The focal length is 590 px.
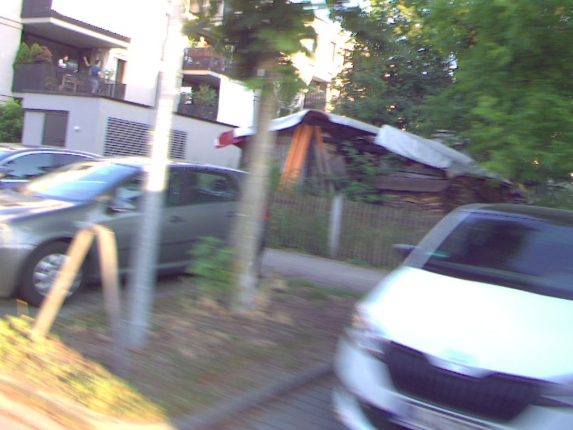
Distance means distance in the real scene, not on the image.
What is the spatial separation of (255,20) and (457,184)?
9059 mm

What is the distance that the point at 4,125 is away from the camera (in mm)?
17513

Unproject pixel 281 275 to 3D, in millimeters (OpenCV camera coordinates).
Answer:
(-55, 817, 8412)

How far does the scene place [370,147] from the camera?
53.0 feet

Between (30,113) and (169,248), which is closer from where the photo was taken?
(169,248)

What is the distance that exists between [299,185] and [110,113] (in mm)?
5276

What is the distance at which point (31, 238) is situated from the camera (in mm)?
5724

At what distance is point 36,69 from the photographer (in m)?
24.0

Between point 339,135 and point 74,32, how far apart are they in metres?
14.7

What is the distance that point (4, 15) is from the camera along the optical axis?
79.2ft

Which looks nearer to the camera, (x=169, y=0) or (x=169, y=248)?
(x=169, y=0)

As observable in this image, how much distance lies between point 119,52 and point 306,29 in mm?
25292

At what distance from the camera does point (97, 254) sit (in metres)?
6.20

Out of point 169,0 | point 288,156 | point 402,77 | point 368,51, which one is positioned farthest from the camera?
point 402,77

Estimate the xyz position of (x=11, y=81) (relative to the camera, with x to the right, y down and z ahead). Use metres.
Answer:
(-10.96, -5.22, 24.76)

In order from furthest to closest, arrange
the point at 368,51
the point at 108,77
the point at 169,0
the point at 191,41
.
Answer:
the point at 108,77
the point at 368,51
the point at 191,41
the point at 169,0

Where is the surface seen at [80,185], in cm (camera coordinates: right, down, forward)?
(-219, -32, 660)

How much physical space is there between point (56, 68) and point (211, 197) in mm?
24763

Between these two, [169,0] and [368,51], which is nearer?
[169,0]

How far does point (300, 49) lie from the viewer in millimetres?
5304

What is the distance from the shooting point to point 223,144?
1531 cm

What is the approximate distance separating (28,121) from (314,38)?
43.4 ft

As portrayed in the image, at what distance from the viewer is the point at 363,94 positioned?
65.9 feet
